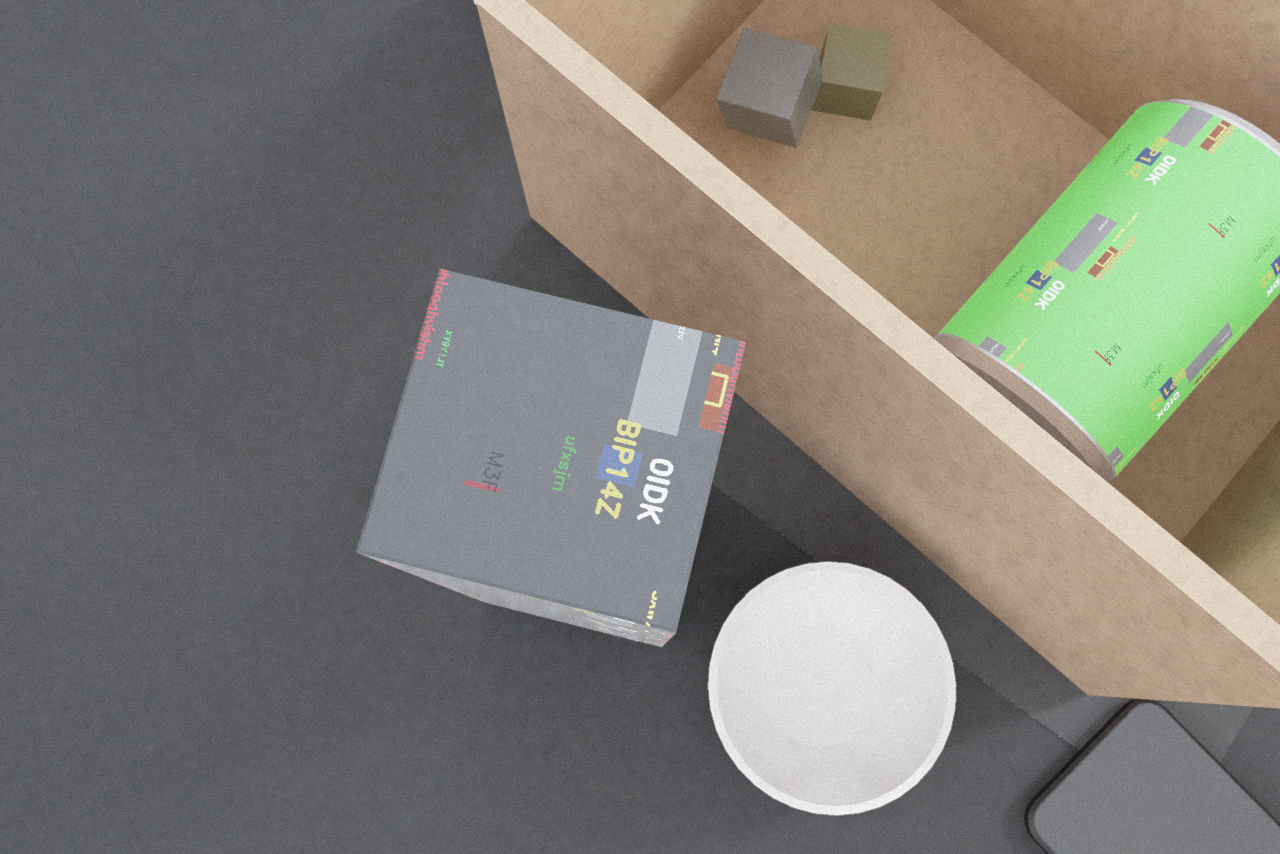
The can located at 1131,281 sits 37 centimeters from the camera.
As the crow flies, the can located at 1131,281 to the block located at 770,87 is 17 centimeters.
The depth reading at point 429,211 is 52 centimeters.
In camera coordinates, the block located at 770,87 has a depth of 47 centimeters.
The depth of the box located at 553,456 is 27 centimeters.
